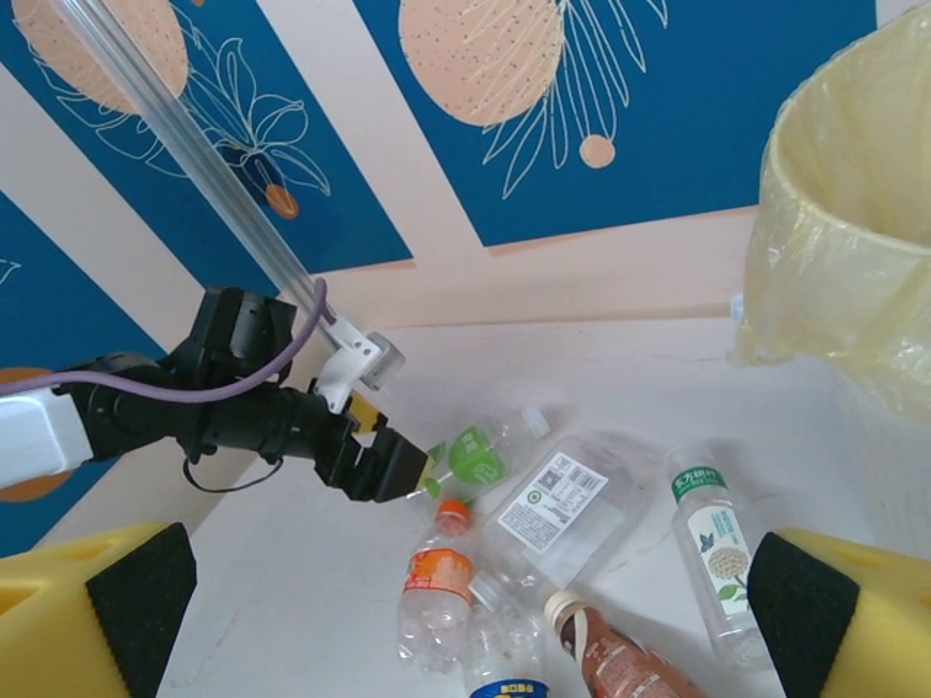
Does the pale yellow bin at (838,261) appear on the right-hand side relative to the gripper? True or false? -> True
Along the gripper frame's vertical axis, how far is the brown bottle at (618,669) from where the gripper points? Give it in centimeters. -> Down 26.8 cm
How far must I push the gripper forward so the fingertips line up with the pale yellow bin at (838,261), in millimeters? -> 123 mm
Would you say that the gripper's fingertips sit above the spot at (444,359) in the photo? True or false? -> False
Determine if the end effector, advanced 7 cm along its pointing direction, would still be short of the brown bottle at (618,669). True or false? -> True
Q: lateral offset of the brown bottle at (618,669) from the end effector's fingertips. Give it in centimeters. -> Right 9.5 cm
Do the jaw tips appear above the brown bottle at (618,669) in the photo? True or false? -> True
